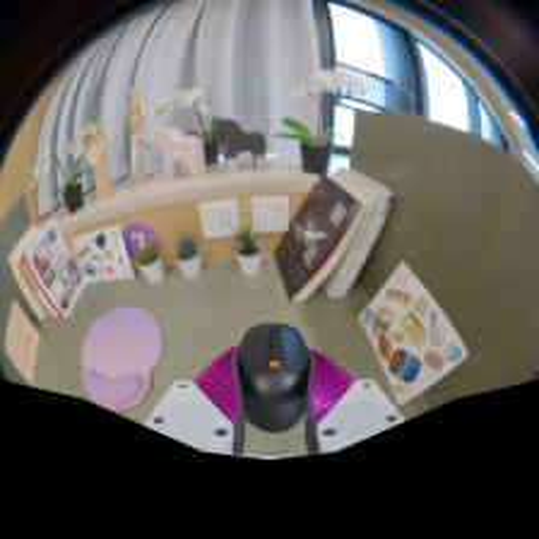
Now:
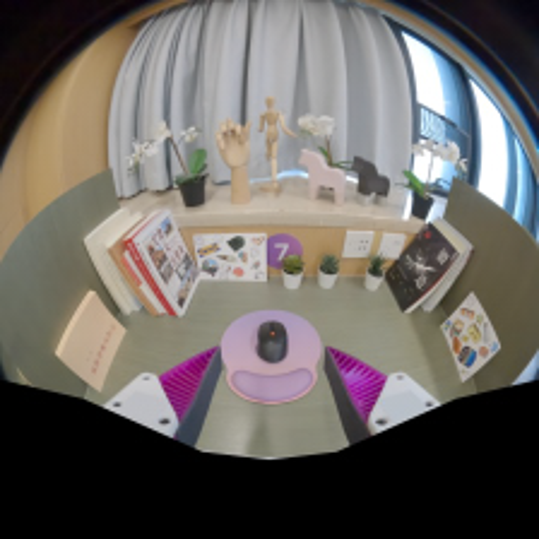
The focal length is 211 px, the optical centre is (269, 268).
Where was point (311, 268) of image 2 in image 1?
[176, 256]
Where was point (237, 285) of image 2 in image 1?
[112, 283]
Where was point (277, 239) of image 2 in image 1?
[132, 229]
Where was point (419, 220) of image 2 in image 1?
[311, 175]
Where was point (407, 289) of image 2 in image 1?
[295, 269]
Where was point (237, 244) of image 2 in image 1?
[101, 241]
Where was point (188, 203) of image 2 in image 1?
[71, 209]
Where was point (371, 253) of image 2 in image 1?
[242, 228]
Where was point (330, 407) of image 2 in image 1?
hidden
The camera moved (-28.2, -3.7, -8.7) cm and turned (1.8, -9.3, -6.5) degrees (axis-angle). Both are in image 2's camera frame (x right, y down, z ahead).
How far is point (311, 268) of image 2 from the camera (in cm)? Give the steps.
Same point in image 1: (176, 256)
Lens distortion: too large to triangulate
Depth by eye ≈ 63.9 cm
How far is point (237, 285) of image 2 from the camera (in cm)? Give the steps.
Same point in image 1: (112, 283)
Lens distortion: too large to triangulate
Depth by eye ≈ 62.9 cm
